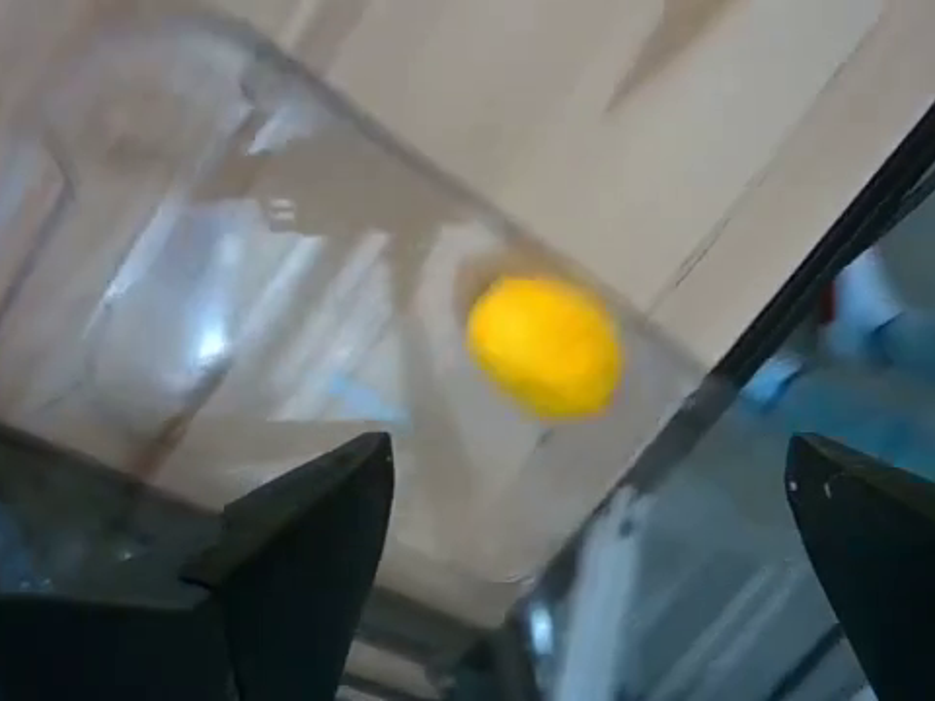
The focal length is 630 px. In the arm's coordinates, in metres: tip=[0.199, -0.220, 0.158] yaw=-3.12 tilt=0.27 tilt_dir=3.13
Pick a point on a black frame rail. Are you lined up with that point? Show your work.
Black frame rail: pixel (887, 185)
Going straight down, the gripper lands at: (455, 261)
Offset right in the picture ≈ 0.215 m
Offset up in the picture ≈ 0.026 m
Picture right, in the arm's axes = (cos(yaw), sin(yaw)) = (cos(-3.12), sin(-3.12)) = (-1.000, -0.022)
Picture up, in the arm's axes = (-sin(yaw), cos(yaw)) = (0.022, -1.000)
Move = offset right × picture right + offset up × picture up = 0.215 × (-1.000, -0.022) + 0.026 × (0.022, -1.000) = (-0.214, -0.031) m
Goal = tip + move = (0.199, -0.220) + (-0.214, -0.031) = (-0.015, -0.251) m
Length of the move = √((-0.214)² + (-0.031)²) = 0.216 m
Lined up (within 0.02 m)? 0.216 ≥ 0.02, so no
